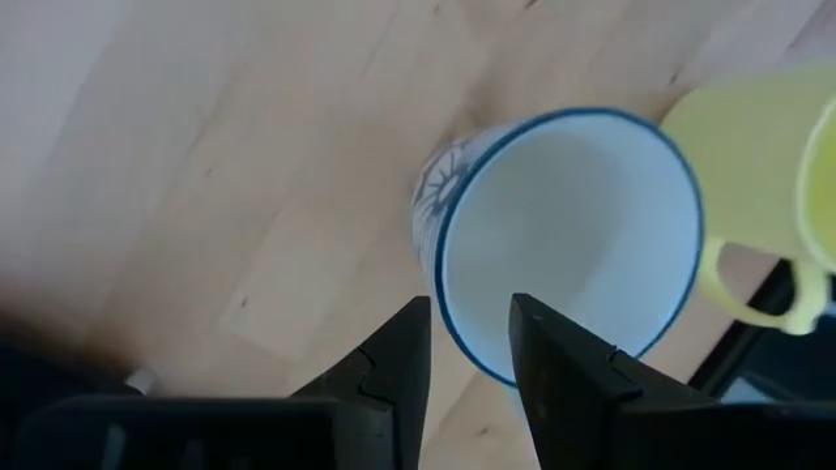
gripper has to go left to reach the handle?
No

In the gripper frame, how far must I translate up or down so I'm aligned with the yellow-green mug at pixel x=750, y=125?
41 mm up

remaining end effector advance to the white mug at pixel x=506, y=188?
121 mm

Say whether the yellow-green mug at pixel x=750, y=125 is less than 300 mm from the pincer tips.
Yes

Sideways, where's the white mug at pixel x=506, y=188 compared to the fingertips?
33 mm to the right

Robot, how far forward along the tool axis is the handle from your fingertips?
67 mm

